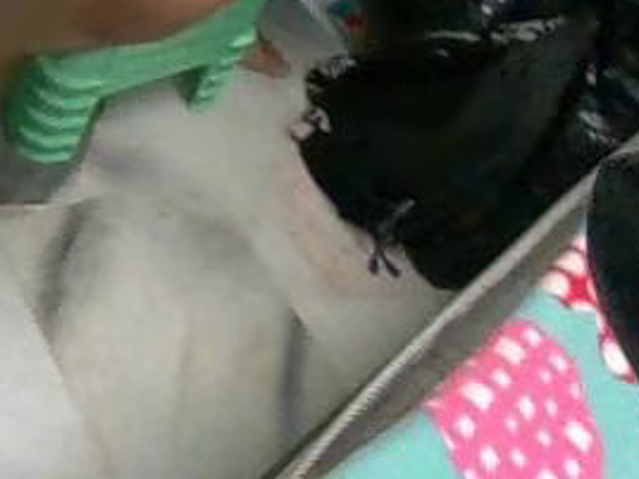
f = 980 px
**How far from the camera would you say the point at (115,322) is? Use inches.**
38.6 inches

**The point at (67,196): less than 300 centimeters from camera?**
yes

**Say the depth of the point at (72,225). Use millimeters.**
1016 millimeters

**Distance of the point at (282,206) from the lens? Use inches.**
47.7 inches

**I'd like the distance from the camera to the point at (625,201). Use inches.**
4.0 inches

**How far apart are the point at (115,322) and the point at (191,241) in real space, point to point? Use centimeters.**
15.3 centimeters

